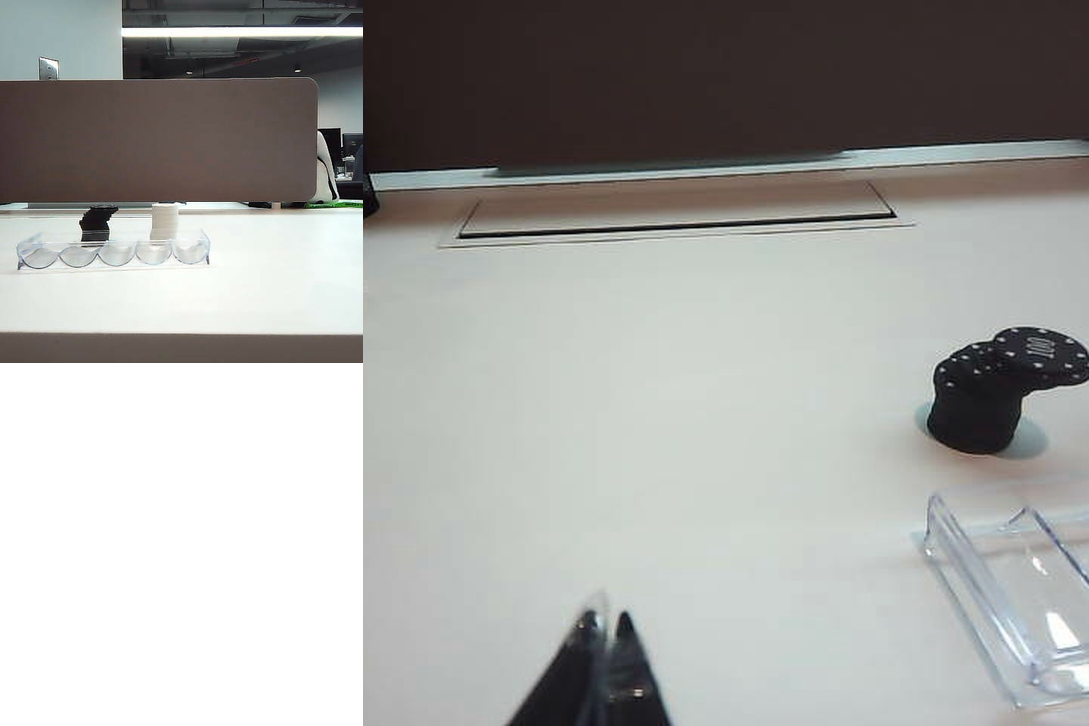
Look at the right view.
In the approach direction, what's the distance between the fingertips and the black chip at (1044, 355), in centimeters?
20.0 centimeters from the fingertips.
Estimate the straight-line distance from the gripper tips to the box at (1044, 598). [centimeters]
Roughly 22.5 centimeters.
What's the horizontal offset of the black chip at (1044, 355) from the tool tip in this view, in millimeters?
Roughly 169 millimeters to the right.
